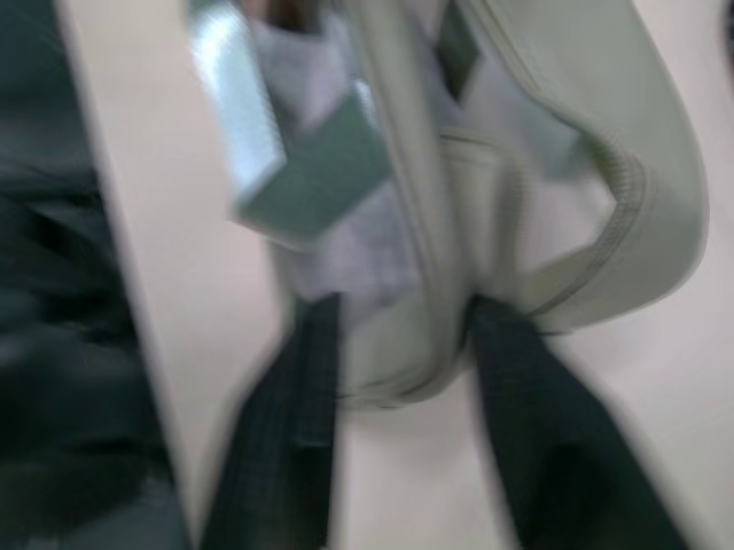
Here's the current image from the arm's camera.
distance camera the spot at pixel column 475, row 244
[A] 0.18 m
[B] 0.09 m
[C] 0.62 m
[D] 0.33 m
=> B
distance camera the spot at pixel column 549, row 378
[A] 0.07 m
[B] 0.03 m
=> A
distance camera the spot at pixel column 317, row 337
[A] 0.05 m
[B] 0.08 m
[C] 0.02 m
[D] 0.04 m
=> B
distance camera the spot at pixel column 506, row 219
[A] 0.02 m
[B] 0.10 m
[C] 0.05 m
=> B
distance camera the spot at pixel column 260, row 424
[A] 0.06 m
[B] 0.03 m
=> A
distance camera the spot at pixel column 614, row 157
[A] 0.06 m
[B] 0.19 m
[C] 0.10 m
=> C
Estimate the real-world distance between the spot at pixel column 614, row 157 and the spot at pixel column 506, row 219. Measure in m. Roughly is fine.
=> 0.03 m.
